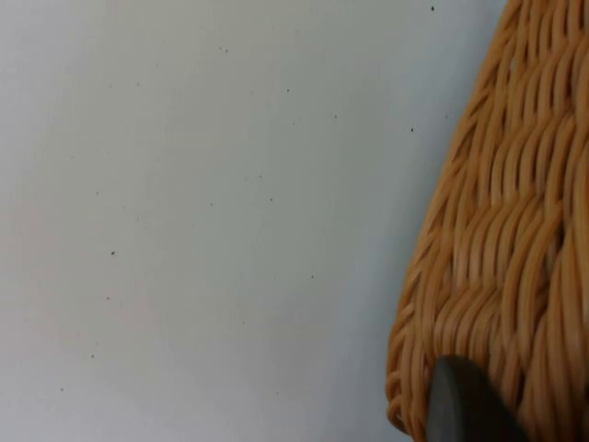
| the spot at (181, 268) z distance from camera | 20.3 cm |
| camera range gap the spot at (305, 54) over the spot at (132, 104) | 5.0 cm |
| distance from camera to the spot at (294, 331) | 23.3 cm |
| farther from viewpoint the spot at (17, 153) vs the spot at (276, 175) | The spot at (276, 175) |
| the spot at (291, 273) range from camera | 23.4 cm |
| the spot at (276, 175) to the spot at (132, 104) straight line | 6.4 cm |
